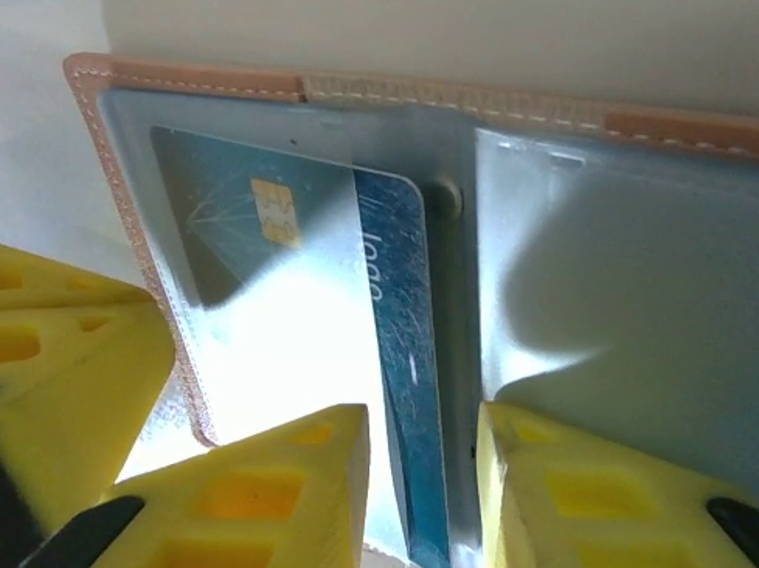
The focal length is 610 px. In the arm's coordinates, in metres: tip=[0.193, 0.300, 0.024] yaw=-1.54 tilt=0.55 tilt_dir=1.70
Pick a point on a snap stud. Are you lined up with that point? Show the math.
Snap stud: pixel (449, 197)
Going straight down, the gripper lands at: (430, 426)
Offset right in the image ≈ 0.000 m
Offset up in the image ≈ 0.039 m
Image right, in the arm's axes = (cos(yaw), sin(yaw)) = (cos(-1.54), sin(-1.54)) = (0.031, -1.000)
Image up, in the arm's axes = (-sin(yaw), cos(yaw)) = (1.000, 0.031)
Move = offset right · image right + offset up · image up = 0.000 · (0.031, -1.000) + 0.039 · (1.000, 0.031) = (0.039, 0.001) m
Target = tip + move = (0.193, 0.300) + (0.039, 0.001) = (0.232, 0.301) m
Distance to move = √(0.039² + 0.001²) = 0.039 m
Lined up (within 0.02 m)? 0.039 ≥ 0.02, so no
